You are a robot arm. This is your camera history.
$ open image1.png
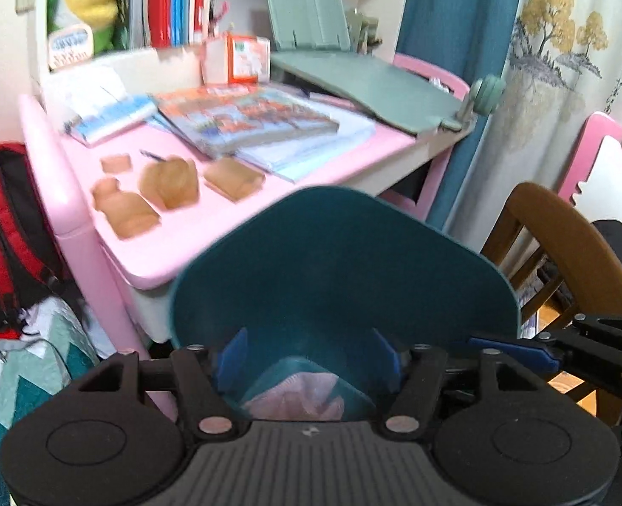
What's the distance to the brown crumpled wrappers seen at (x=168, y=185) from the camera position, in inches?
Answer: Looks like 9.2 inches.
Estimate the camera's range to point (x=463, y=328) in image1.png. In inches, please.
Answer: 11.3 inches from the camera.
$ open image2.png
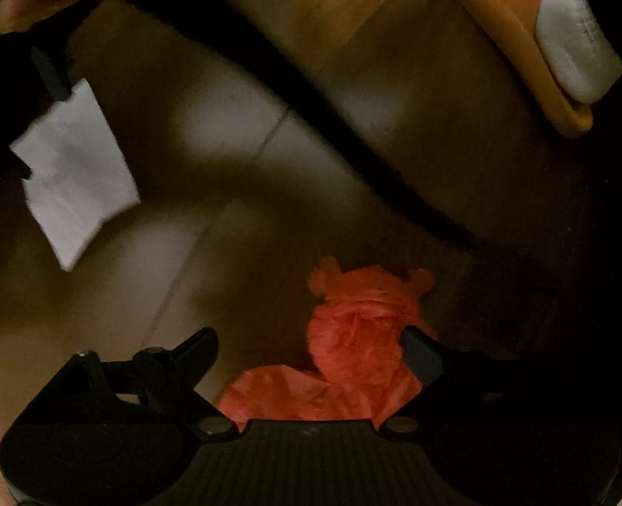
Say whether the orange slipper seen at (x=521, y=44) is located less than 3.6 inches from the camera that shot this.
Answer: No.
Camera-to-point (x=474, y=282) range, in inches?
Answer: Close to 8.8 inches.
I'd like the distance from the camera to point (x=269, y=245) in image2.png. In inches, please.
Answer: That's 7.7 inches.
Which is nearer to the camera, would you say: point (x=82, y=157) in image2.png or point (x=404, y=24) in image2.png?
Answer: Point (x=82, y=157) in image2.png is closer to the camera.
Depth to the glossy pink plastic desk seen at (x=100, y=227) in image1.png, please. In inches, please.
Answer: That's 8.3 inches.
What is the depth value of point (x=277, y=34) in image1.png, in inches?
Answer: Approximately 24.2 inches.
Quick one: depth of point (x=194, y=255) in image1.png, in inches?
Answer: Roughly 8.5 inches.
